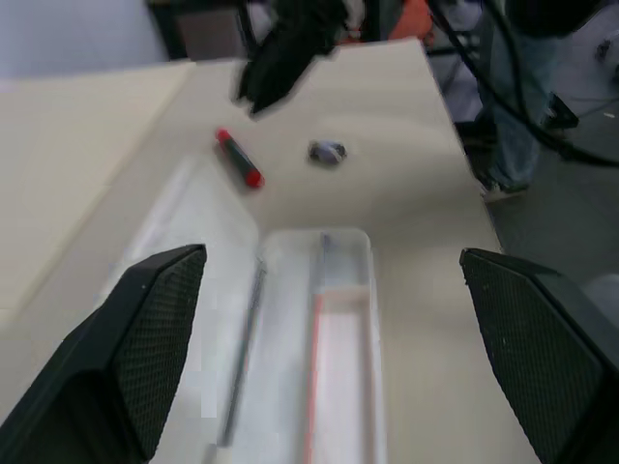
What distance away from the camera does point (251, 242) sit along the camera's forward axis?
0.962 feet

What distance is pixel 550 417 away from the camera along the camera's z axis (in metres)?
0.066

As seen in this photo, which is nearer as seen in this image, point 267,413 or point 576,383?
point 576,383

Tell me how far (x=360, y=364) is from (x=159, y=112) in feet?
1.594

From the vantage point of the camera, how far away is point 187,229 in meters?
0.223

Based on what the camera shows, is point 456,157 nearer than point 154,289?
No

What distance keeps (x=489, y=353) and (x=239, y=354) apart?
0.582 ft

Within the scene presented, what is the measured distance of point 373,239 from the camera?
0.310m

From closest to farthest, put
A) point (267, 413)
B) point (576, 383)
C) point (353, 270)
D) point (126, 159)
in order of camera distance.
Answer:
point (576, 383) < point (267, 413) < point (353, 270) < point (126, 159)

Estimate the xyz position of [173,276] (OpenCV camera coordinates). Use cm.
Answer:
(-2.9, 0.9, 8.1)

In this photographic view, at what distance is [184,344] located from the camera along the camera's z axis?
85mm

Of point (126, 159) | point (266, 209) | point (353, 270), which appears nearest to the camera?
point (353, 270)

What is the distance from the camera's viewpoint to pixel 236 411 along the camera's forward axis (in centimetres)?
21.6

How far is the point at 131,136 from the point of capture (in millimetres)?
505

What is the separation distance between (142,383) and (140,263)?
2.8cm

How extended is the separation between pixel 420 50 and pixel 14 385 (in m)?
0.642

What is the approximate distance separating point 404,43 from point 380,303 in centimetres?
52.9

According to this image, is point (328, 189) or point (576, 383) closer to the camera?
point (576, 383)

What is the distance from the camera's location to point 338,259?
0.292m

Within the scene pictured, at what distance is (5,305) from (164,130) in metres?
0.285

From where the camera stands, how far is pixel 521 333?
75 mm

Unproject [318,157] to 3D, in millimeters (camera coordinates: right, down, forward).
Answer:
(10, -82, 407)

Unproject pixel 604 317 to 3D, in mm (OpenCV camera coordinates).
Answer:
(51, 14, 64)
